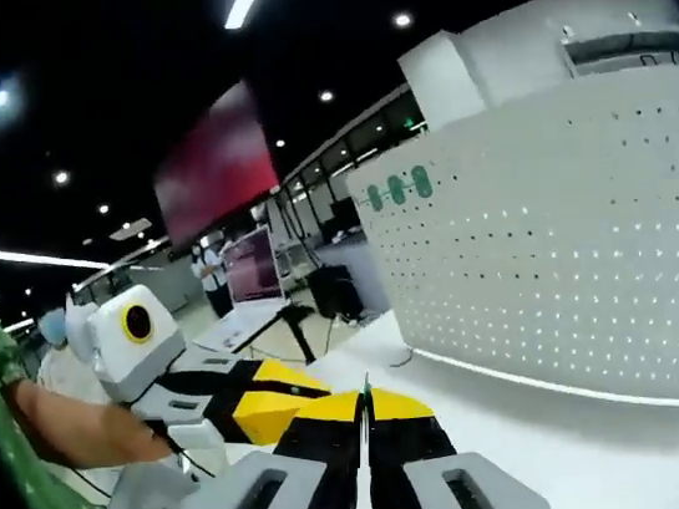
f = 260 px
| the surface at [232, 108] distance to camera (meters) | 0.6 |
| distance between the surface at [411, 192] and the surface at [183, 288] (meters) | 6.1 |
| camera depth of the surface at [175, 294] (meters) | 5.0 |
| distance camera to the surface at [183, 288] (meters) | 5.2 |
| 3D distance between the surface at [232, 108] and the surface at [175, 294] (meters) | 5.7 |
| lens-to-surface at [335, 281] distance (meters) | 2.6 |
